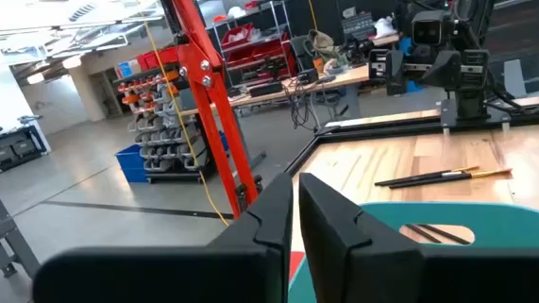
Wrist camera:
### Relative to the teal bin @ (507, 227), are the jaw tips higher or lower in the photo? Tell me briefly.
The jaw tips are higher in the photo.

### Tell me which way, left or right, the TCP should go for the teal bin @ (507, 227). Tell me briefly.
For the teal bin @ (507, 227), it's right.

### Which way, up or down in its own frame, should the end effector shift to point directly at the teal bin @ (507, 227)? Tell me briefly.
It's down in the gripper's frame.

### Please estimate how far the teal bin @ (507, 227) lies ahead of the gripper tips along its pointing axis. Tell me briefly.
Roughly 4.4 inches.

